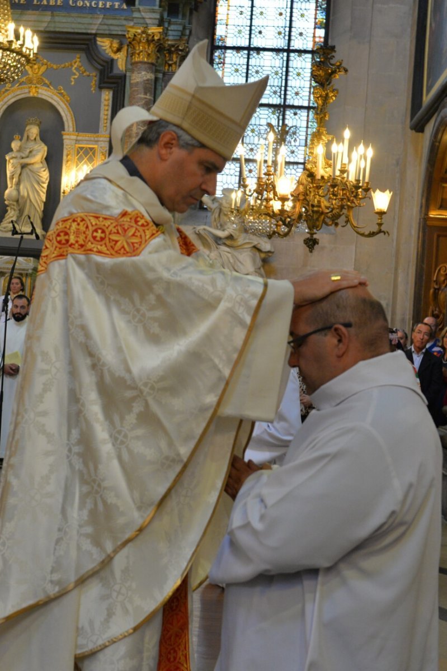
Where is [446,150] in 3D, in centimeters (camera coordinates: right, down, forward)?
(337, -280, 1334)

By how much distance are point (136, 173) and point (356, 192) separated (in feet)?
20.8

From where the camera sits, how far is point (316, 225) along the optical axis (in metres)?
8.72

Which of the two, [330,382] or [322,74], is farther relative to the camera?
[322,74]

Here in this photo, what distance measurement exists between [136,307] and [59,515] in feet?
1.83

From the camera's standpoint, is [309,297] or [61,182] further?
[61,182]

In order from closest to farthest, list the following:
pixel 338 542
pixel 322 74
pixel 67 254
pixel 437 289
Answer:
pixel 338 542 < pixel 67 254 < pixel 322 74 < pixel 437 289

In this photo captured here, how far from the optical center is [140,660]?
2232 millimetres

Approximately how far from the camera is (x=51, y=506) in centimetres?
222

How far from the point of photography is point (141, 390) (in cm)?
220

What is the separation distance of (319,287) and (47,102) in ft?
44.5

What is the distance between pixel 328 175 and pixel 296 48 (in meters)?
8.81

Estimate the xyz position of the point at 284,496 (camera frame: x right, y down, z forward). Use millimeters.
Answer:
(133, 353, 1931)

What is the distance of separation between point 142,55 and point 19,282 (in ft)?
18.4

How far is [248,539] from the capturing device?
1977 mm

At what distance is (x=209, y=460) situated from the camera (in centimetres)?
229

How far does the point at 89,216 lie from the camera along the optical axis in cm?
234

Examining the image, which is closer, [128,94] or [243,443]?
[243,443]

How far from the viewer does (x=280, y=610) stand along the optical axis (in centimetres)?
203

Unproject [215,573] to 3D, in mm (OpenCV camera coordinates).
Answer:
(-19, 568, 2107)

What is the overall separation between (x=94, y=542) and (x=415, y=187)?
13445 mm

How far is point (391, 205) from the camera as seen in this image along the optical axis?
1502 centimetres

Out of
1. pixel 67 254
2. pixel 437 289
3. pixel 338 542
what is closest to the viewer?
pixel 338 542
